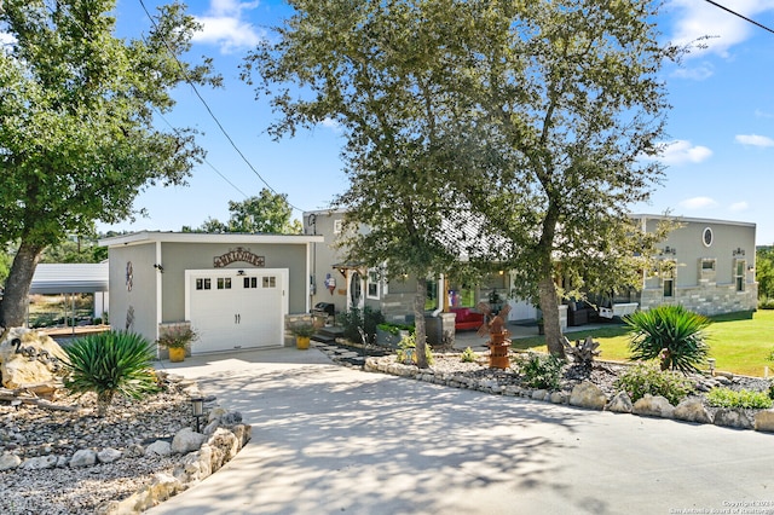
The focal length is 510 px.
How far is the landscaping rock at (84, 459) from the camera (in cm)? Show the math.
Edge pixels: (69, 460), (96, 458)
Actual size ≈ 29.8 cm
Apparent size = √((96 − 69)² + (460 − 458)²) = 27 px
Depth = focal length × actual size ÷ apparent size = 510 × 29.8 ÷ 27 = 562.9 cm
